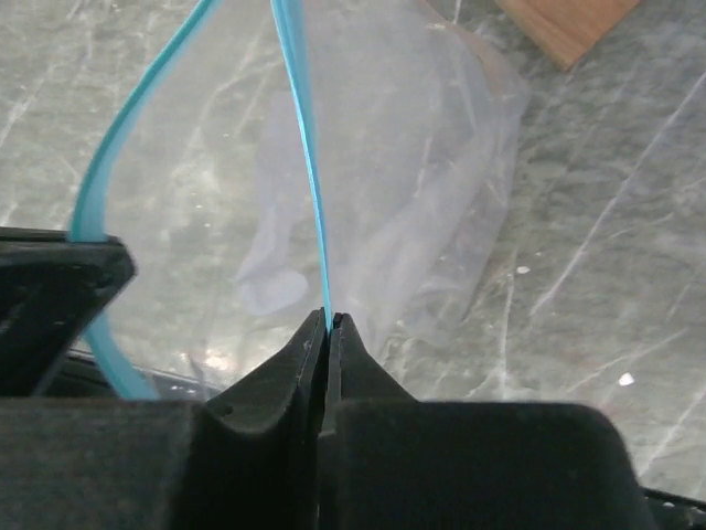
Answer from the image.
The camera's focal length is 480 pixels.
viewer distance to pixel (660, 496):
13.4 inches
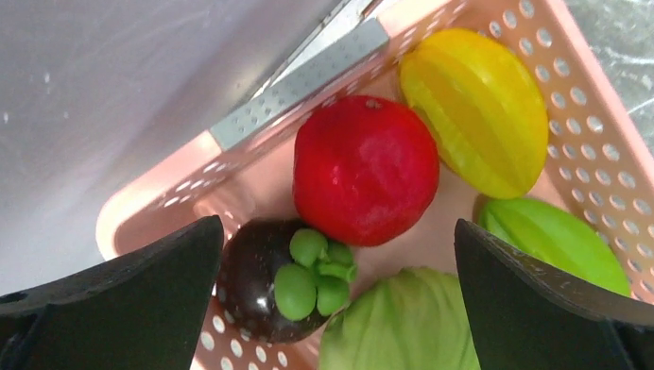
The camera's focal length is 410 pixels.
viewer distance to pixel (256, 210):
9.8 inches
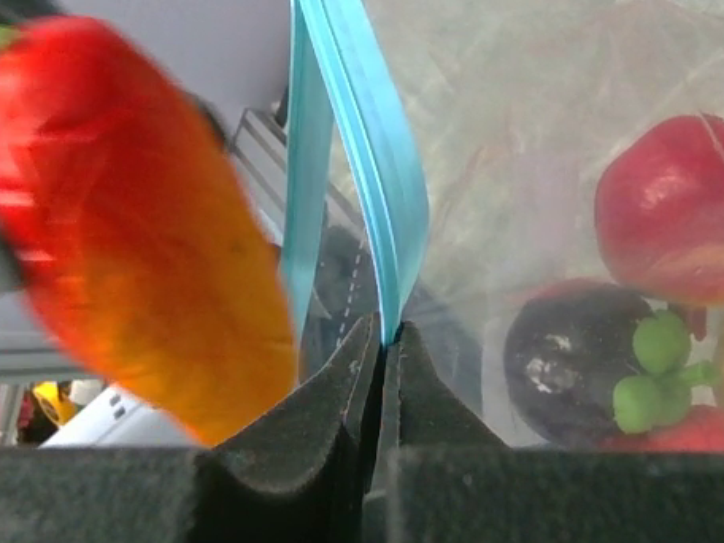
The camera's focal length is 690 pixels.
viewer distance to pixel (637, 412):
10.0 inches
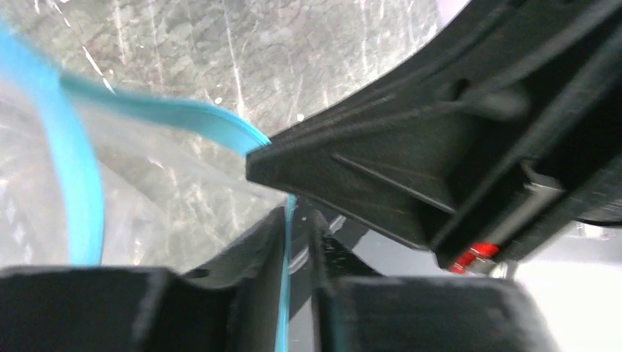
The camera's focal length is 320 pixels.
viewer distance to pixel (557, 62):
3.2 inches
